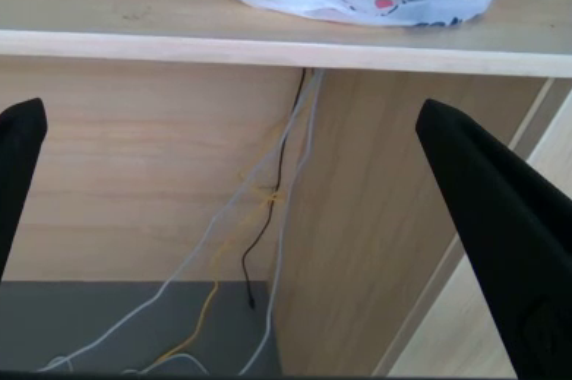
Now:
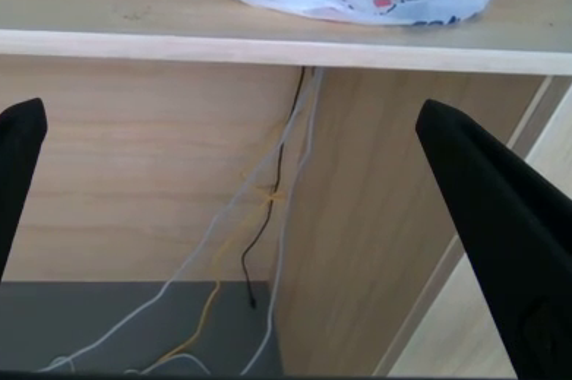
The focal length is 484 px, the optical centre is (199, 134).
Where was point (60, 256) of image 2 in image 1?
[59, 256]
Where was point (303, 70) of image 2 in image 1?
[304, 71]
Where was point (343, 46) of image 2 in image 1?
[344, 47]
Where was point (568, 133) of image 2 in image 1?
[569, 135]
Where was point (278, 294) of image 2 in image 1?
[277, 294]
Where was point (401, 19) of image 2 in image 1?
[403, 20]
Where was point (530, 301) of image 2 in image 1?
on the gripper
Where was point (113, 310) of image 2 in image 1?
[112, 310]
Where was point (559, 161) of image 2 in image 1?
[560, 163]
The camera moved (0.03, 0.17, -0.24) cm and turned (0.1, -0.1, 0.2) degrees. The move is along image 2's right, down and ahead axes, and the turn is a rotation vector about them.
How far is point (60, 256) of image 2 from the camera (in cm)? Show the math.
Same point in image 1: (59, 256)
Lens distortion: small
Without the rotation = (59, 256) rotated by (-0.1, 0.1, -0.2) degrees = (60, 257)
Shift in y = 257 - 256 = 1 px, too small to triangulate
Estimated depth ≈ 115.9 cm
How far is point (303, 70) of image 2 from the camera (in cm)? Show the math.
Same point in image 1: (304, 71)
Lens distortion: small
Without the rotation = (304, 71) rotated by (-0.1, 0.1, -0.2) degrees = (305, 71)
Shift in x = 305 - 303 = 2 px, too small to triangulate
Estimated depth ≈ 83.8 cm
